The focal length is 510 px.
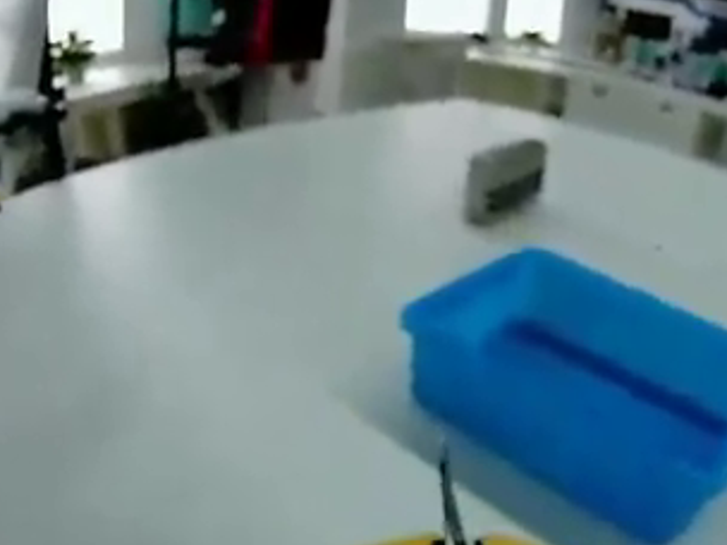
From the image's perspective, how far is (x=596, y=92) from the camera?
2.44 m

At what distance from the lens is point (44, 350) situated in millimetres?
300

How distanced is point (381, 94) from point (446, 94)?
31.1 centimetres

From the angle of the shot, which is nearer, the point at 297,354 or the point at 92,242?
the point at 297,354

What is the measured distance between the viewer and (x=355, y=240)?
0.44 meters

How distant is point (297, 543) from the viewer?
18.7 cm

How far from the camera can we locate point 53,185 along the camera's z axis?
626 mm

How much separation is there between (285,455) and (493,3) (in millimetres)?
6116

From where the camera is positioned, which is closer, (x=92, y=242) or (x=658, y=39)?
(x=92, y=242)

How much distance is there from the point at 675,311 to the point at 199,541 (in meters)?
0.27

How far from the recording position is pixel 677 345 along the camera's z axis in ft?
0.80

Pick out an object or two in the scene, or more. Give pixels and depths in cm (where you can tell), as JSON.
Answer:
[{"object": "blue container", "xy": [589, 378], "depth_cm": 27.0}, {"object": "tweezers", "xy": [450, 522]}]

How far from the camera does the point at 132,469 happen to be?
8.62 inches

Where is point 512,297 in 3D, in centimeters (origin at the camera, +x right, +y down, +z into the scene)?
(9.3, 1.6, 30.5)

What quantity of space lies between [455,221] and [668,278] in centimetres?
20.9

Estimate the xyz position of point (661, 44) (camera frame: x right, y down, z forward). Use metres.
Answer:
(2.986, -2.457, 4.230)

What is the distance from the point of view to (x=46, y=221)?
507 millimetres

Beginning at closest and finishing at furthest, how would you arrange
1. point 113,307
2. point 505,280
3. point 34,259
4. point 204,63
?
point 505,280, point 113,307, point 34,259, point 204,63
